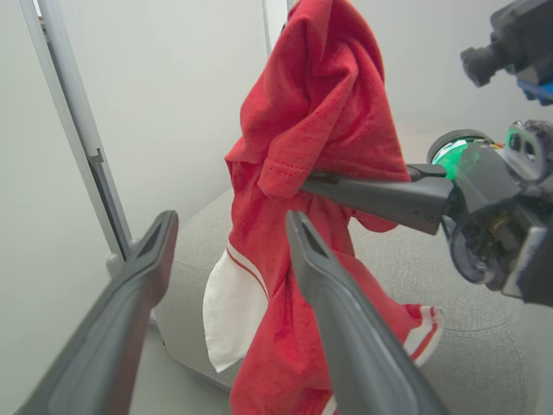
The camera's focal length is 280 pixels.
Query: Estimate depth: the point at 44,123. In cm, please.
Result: 49.8 cm
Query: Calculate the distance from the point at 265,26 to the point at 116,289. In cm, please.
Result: 152.1 cm
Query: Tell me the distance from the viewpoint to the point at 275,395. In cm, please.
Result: 17.1 cm
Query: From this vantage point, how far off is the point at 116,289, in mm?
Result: 67 mm
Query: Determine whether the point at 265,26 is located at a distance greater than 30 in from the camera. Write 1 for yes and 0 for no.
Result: 1
